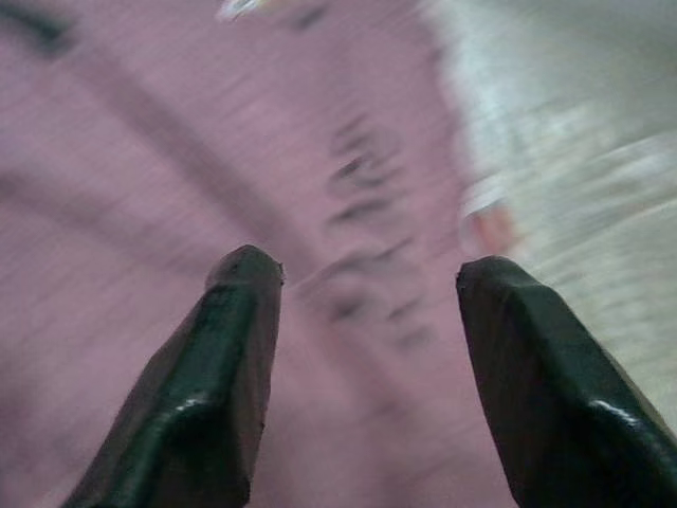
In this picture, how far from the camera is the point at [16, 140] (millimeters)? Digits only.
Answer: 218
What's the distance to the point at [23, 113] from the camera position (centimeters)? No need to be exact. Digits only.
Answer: 24
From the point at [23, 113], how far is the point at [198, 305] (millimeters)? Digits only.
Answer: 242
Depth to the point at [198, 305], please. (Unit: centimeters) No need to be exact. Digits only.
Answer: 7
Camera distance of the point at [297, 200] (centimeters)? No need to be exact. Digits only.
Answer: 24
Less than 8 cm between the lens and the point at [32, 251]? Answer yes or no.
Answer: No
